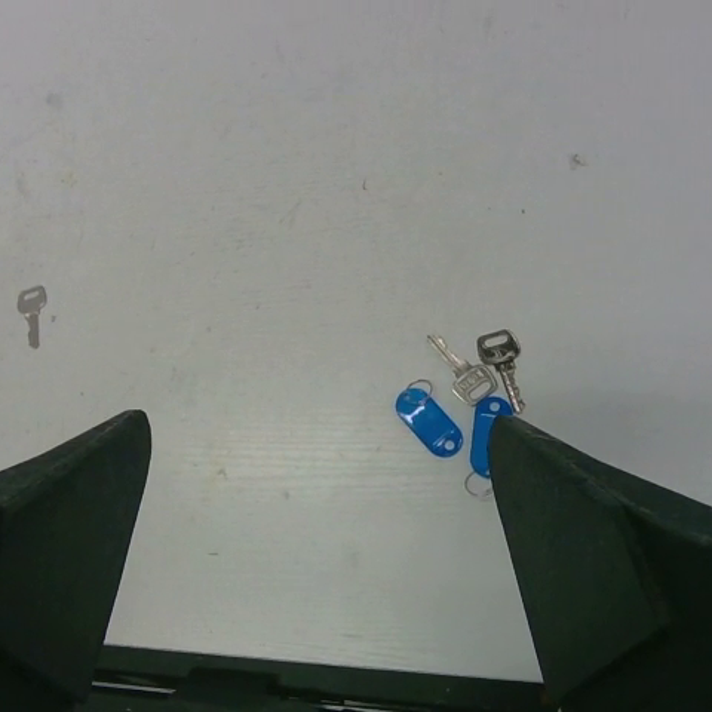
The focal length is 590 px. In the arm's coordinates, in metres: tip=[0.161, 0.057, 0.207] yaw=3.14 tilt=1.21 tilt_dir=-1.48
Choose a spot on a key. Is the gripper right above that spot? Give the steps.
Key: pixel (475, 381)
Going straight down, the gripper lands at: (404, 500)
Gap right in the image ≈ 0.045 m
Gap up in the image ≈ 0.069 m
Image right, in the arm's axes = (cos(yaw), sin(yaw)) = (cos(3.14), sin(3.14)) = (-1.000, 0.002)
Image up, in the arm's axes = (-sin(yaw), cos(yaw)) = (-0.002, -1.000)
Move = gap right × image right + gap up × image up = 0.045 × (-1.000, 0.002) + 0.069 × (-0.002, -1.000) = (-0.045, -0.069) m
Target = tip + move = (0.161, 0.057) + (-0.045, -0.069) = (0.116, -0.012) m
Distance to move = √((-0.045)² + (-0.069)²) = 0.082 m
Lined up (within 0.02 m)? 0.082 ≥ 0.02, so no
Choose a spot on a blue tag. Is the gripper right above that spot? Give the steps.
Blue tag: pixel (419, 411)
Going straight down, the gripper lands at: (404, 500)
Gap right in the image ≈ 0.011 m
Gap up in the image ≈ 0.052 m
Image right, in the arm's axes = (cos(yaw), sin(yaw)) = (cos(3.14), sin(3.14)) = (-1.000, 0.002)
Image up, in the arm's axes = (-sin(yaw), cos(yaw)) = (-0.002, -1.000)
Move = gap right × image right + gap up × image up = 0.011 × (-1.000, 0.002) + 0.052 × (-0.002, -1.000) = (-0.011, -0.052) m
Target = tip + move = (0.161, 0.057) + (-0.011, -0.052) = (0.150, 0.005) m
Distance to move = √((-0.011)² + (-0.052)²) = 0.053 m
Lined up (within 0.02 m)? 0.053 ≥ 0.02, so no
